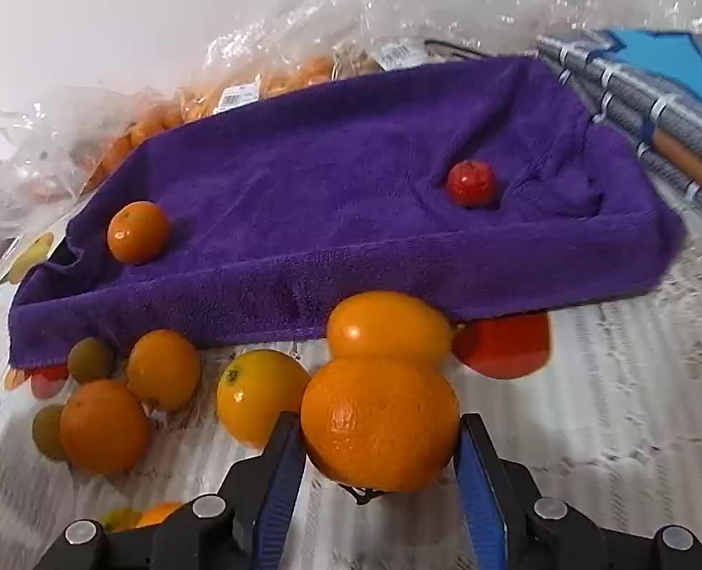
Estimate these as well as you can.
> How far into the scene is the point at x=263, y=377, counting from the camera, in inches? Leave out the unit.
5.1
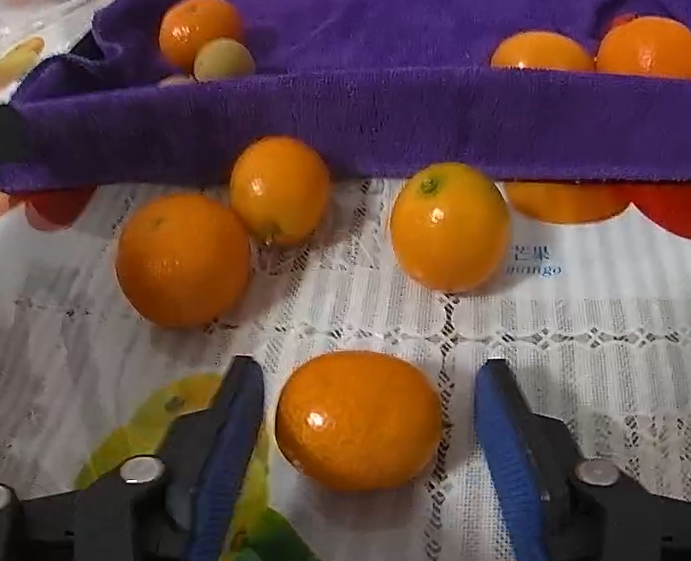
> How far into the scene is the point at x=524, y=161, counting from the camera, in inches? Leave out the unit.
6.3
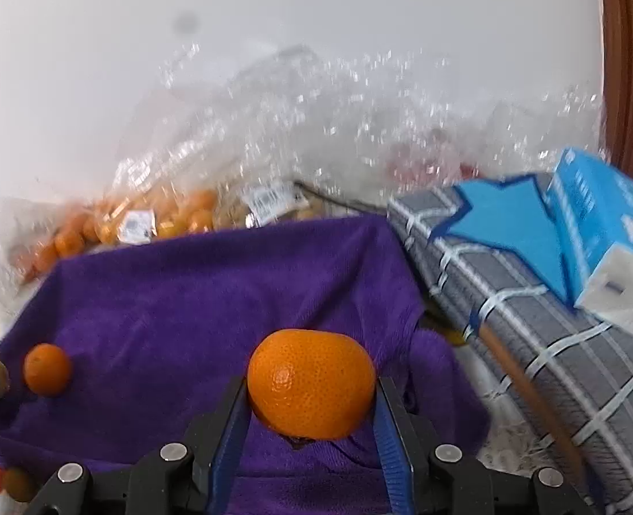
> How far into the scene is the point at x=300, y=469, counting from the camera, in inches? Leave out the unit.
5.9
